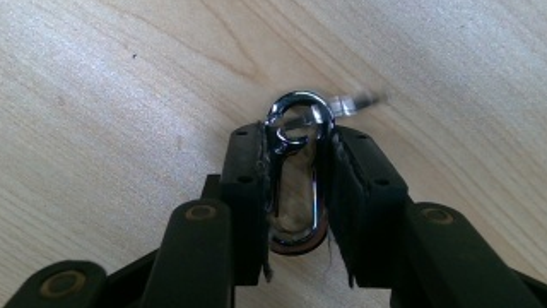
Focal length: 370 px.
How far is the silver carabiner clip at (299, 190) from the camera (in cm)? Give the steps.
Physical size ≈ 4.4 cm
Edges: (299, 91), (299, 254)
Size in the image = 254 - 91 = 163 px
Depth = focal length · physical size / size in the image = 370 · 4.4 / 163 = 10.0 cm
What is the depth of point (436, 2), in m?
0.098
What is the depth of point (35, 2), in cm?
9.8
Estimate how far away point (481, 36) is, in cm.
10.0
